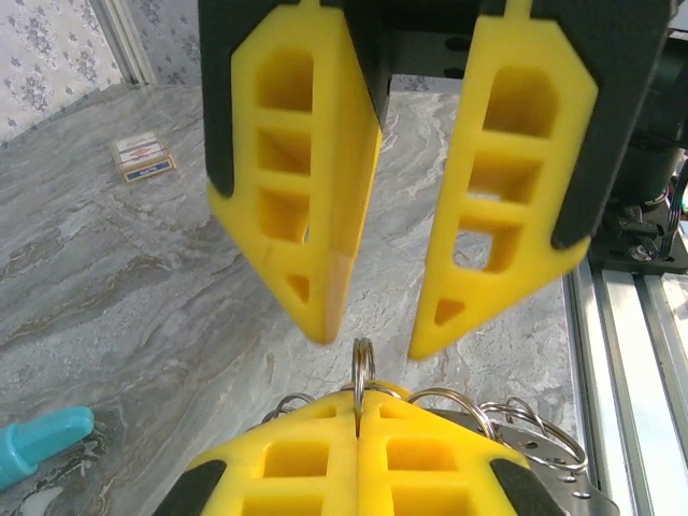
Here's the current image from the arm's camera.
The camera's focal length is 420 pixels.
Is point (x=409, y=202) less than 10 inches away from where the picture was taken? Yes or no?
no
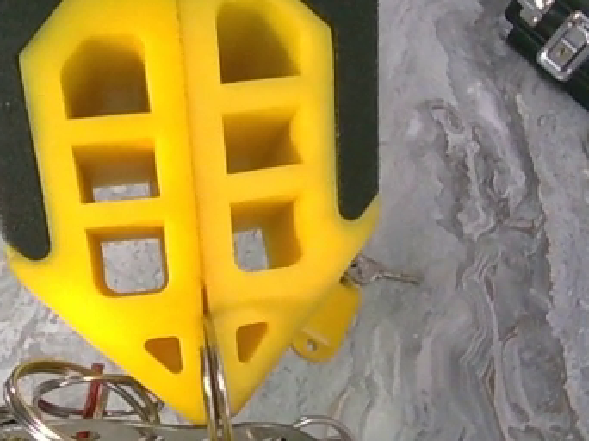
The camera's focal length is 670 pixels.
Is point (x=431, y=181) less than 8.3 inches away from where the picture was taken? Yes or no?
no
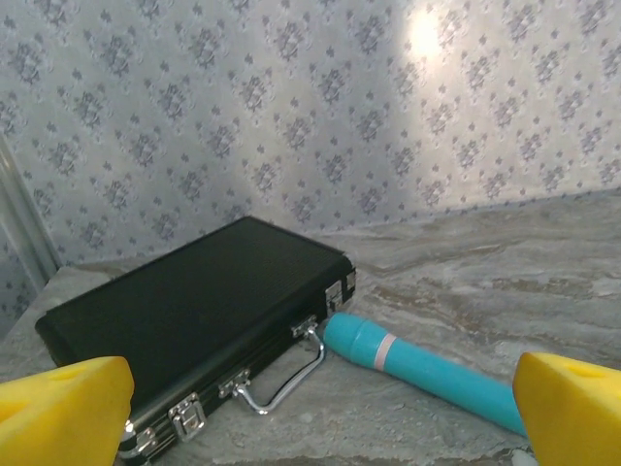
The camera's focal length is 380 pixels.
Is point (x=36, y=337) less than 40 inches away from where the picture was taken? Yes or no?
yes
